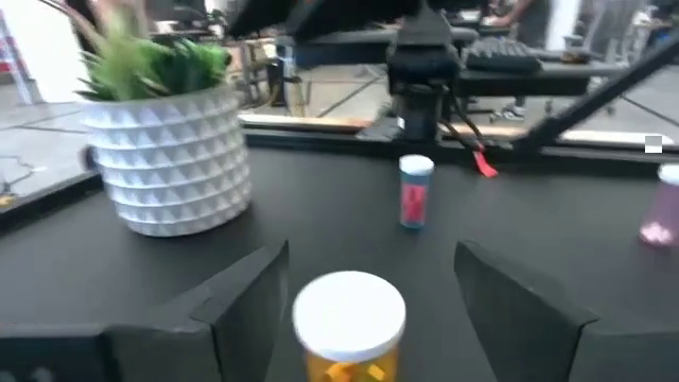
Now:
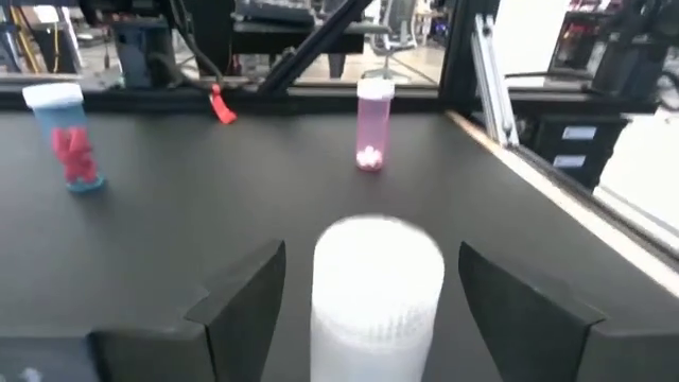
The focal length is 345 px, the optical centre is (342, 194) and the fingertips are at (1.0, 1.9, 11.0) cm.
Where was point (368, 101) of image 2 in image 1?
[669, 185]
